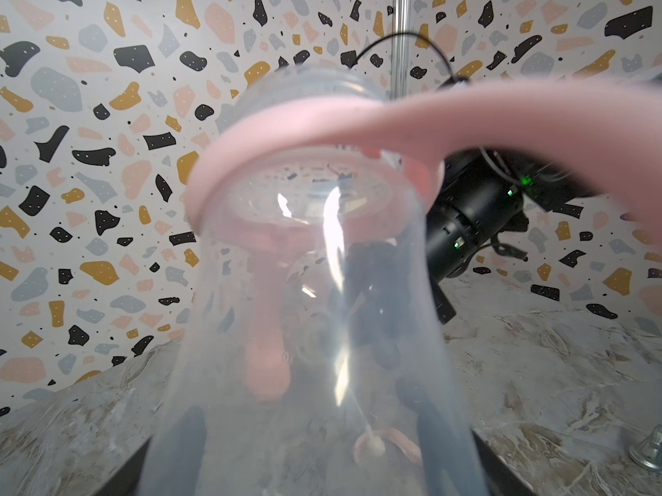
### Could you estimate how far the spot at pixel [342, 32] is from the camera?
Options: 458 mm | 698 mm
698 mm

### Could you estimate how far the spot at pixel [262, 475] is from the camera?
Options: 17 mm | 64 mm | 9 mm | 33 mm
64 mm

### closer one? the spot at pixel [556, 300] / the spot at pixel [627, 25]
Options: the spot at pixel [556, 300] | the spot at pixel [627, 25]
the spot at pixel [627, 25]

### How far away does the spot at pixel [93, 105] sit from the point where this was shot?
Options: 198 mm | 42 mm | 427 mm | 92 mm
427 mm

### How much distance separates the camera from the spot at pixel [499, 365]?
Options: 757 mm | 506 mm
506 mm

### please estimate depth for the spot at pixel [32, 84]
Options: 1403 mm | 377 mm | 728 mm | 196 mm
377 mm

